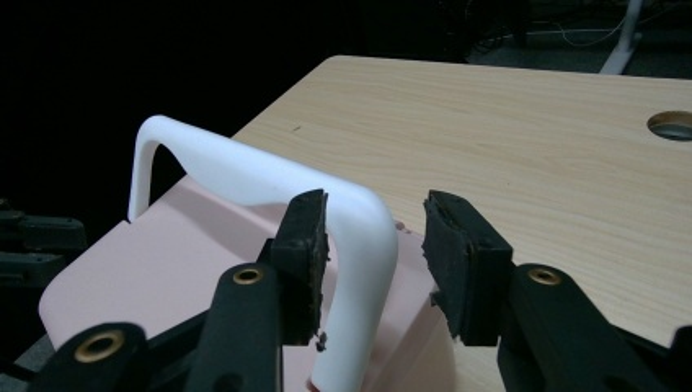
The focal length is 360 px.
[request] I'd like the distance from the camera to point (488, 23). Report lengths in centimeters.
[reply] About 186.7 centimeters.
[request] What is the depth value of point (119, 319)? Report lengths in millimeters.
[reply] Looks like 185 millimeters.
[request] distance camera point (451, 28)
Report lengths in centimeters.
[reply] About 174.9 centimeters.
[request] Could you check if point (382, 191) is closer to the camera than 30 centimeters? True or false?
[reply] false
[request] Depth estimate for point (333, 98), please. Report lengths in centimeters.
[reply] The camera is 58.2 centimeters from point (333, 98).
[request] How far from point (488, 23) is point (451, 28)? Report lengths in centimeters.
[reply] About 27.7 centimeters apart.
